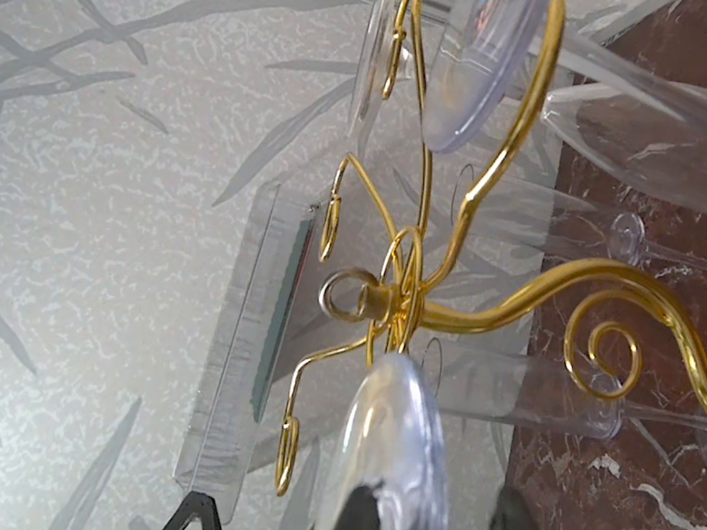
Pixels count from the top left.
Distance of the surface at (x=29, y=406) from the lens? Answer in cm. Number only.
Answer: 79.8
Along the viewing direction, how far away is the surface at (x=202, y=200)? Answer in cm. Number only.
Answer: 81.6
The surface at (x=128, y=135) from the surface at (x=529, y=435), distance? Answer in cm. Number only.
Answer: 61.9
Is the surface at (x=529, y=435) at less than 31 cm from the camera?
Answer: no
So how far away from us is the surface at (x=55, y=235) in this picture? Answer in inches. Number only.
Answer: 31.2
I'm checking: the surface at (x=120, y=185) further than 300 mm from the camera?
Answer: yes
